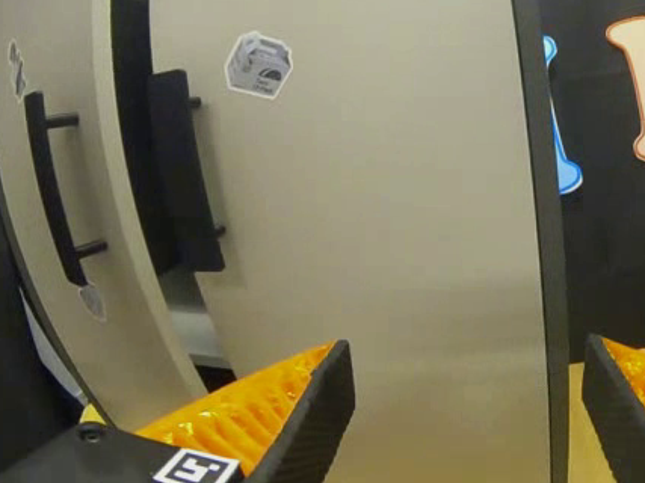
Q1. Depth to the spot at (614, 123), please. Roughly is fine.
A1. 28 inches

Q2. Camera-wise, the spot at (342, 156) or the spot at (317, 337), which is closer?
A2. The spot at (342, 156)

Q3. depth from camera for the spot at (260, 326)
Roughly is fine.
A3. 14 inches

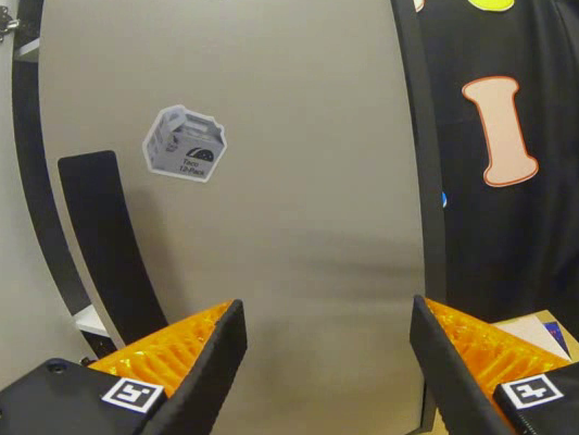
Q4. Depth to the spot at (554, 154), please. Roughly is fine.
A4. 29 inches

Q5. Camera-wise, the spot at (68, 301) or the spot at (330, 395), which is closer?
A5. The spot at (330, 395)

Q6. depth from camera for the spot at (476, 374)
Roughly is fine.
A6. 3 inches

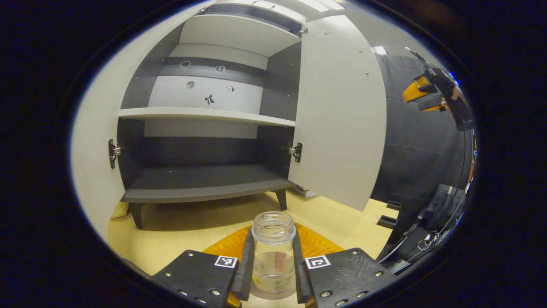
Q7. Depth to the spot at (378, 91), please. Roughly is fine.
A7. 8 inches

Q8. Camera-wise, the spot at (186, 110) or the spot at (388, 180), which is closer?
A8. The spot at (186, 110)

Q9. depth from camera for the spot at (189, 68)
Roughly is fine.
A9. 15 inches

